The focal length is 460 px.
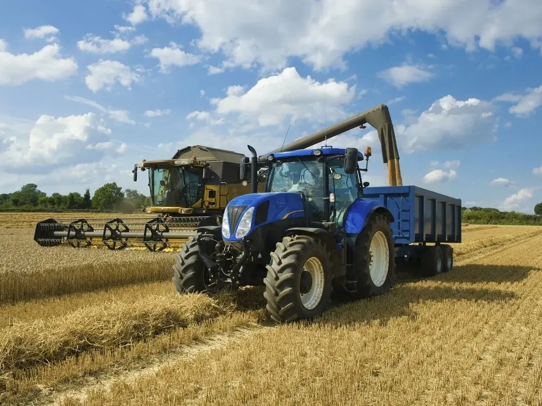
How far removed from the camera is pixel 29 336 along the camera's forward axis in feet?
15.3

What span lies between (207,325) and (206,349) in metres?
0.70

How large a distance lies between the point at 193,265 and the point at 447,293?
170 inches

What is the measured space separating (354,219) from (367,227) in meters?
0.30

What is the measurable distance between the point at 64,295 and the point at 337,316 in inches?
210

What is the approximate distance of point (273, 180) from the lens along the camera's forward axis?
706 cm

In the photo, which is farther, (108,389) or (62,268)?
(62,268)

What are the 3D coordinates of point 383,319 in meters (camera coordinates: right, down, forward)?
(1.42, 1.47, 5.85)

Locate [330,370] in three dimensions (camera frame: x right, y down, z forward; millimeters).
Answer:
(521, 1458, 4047)

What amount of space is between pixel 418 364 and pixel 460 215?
10.1m

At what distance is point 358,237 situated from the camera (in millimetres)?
6889

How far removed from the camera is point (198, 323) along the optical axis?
586 cm

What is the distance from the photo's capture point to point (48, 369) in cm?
426

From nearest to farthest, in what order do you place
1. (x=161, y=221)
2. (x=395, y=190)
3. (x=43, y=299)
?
(x=43, y=299), (x=395, y=190), (x=161, y=221)

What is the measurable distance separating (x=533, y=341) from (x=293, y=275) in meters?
2.70

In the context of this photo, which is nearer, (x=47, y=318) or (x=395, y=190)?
(x=47, y=318)

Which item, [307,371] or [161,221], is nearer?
[307,371]

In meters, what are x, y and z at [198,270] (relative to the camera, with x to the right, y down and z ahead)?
(-1.00, 0.94, 6.45)

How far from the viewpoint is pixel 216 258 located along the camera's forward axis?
6.20 m

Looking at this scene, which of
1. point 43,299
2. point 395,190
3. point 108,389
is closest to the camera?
point 108,389

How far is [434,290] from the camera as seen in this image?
26.7 feet

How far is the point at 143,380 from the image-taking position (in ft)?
12.9

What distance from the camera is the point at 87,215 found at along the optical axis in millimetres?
34240
